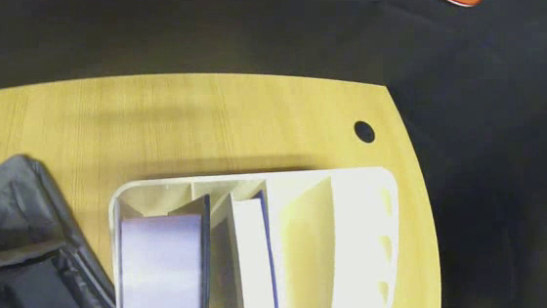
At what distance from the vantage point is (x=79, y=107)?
0.519 metres

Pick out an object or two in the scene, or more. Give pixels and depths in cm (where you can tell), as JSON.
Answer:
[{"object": "bag", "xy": [12, 259]}, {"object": "book", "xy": [158, 259], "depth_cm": 9.5}, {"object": "bookshelf", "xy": [354, 249], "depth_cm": 38.2}]

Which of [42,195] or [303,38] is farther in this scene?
[303,38]

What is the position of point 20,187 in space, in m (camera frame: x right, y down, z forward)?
(-0.394, 0.053, 0.374)

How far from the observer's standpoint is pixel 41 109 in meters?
0.488

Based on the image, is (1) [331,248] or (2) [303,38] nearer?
(1) [331,248]

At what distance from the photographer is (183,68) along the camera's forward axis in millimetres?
612

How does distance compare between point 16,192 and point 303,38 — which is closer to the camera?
point 16,192

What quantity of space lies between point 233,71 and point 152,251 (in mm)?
615

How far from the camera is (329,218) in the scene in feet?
1.268

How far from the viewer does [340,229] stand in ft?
1.240

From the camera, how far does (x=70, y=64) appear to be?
1.595 feet

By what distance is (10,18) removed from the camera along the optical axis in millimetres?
306

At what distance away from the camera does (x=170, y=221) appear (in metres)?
0.099

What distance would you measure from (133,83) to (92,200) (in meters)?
0.296

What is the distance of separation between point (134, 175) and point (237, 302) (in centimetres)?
33.7

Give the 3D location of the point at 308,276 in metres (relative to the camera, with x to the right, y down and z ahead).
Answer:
(0.061, 0.190, 0.420)

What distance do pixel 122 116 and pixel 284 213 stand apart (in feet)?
1.173
